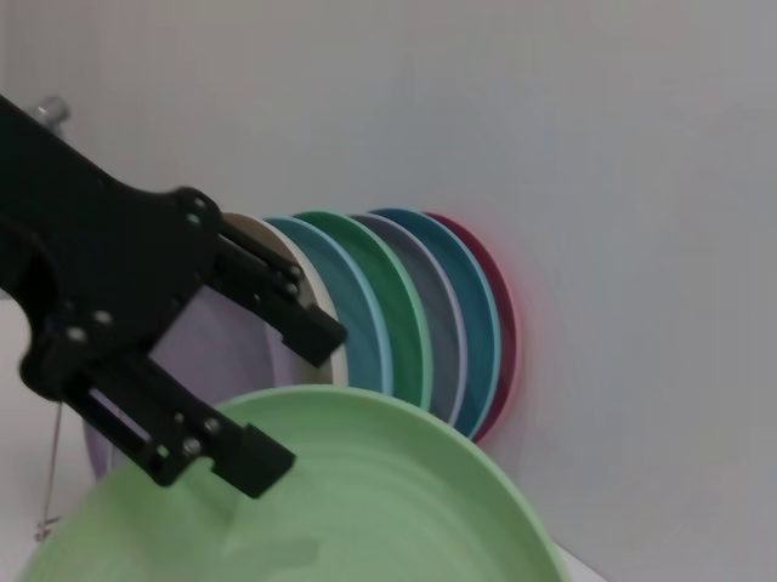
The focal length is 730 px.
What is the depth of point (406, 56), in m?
0.55
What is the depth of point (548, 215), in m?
0.49
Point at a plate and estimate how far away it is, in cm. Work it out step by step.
Location: (390, 279)
Opposite edges: (336, 215), (431, 391)
Span in the image = sqrt((431 - 336)^2 + (391 - 215)^2) = 200 px
Actual span ≈ 12.7 cm
Distance = focal length * actual span / span in the image = 730 * 12.7 / 200 = 46.4 cm
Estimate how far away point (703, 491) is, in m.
0.45
